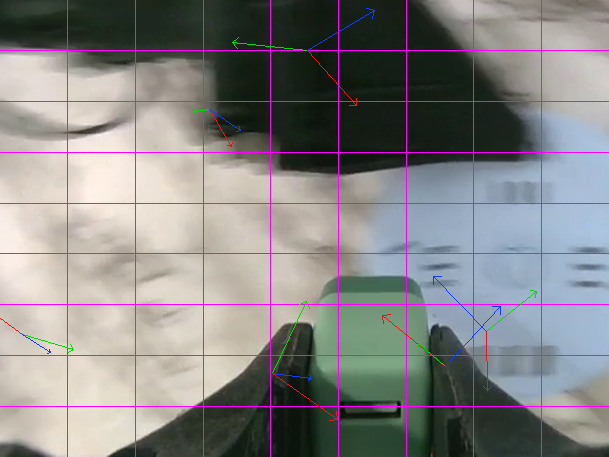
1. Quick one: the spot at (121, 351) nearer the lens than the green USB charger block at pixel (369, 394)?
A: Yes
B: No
B
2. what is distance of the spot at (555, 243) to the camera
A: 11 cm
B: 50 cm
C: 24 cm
C
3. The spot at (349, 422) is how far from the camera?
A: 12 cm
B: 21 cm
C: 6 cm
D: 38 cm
A
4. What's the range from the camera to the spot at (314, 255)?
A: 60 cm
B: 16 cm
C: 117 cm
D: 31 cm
D
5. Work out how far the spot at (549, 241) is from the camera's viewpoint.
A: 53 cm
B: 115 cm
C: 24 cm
C
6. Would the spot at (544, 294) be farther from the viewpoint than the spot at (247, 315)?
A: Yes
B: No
B
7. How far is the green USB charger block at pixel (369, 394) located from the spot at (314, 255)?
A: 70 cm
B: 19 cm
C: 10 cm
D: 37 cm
B
